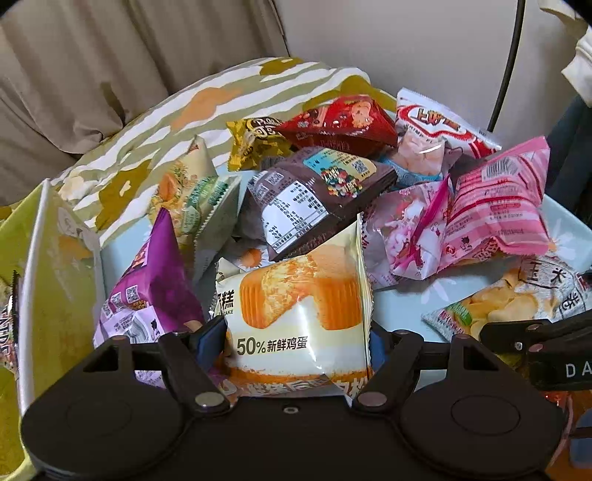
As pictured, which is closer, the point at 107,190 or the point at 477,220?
the point at 477,220

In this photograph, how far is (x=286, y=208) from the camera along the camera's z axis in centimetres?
17.3

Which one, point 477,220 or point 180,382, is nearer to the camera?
point 180,382

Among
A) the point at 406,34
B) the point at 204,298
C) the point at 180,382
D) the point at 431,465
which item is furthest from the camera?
the point at 406,34

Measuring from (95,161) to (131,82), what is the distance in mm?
422

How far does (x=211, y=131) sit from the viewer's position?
0.72 m

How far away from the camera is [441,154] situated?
179mm

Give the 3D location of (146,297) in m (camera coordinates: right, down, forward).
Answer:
(-0.086, 0.023, 0.147)

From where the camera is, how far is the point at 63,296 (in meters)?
0.17

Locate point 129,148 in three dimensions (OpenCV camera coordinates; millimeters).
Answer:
(-581, -393, 809)

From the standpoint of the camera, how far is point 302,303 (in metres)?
0.12

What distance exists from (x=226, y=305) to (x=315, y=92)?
2.585ft

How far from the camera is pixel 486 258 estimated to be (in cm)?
16.4

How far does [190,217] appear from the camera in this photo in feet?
0.65

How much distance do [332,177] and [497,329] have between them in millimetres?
141

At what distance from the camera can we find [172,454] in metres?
0.04

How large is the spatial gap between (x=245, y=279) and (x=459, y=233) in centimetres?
15.5

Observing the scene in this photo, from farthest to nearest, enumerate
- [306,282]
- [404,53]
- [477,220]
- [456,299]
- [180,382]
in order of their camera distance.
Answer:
[404,53]
[456,299]
[477,220]
[306,282]
[180,382]

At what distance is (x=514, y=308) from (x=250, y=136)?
26.0cm

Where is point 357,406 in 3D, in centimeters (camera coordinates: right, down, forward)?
(1.6, 3.5, 5.8)

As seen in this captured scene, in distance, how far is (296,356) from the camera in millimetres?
112

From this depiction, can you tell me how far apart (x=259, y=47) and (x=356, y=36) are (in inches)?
23.53

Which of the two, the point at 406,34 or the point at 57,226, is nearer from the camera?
the point at 57,226
